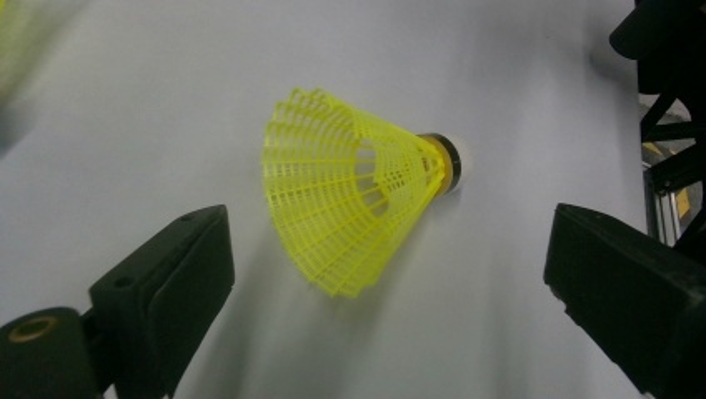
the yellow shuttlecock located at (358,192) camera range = 14.6 centimeters
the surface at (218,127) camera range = 15.1 centimeters
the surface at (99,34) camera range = 15.7 centimeters
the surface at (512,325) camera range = 14.3 centimeters
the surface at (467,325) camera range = 13.8 centimeters
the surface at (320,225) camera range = 13.9 centimeters
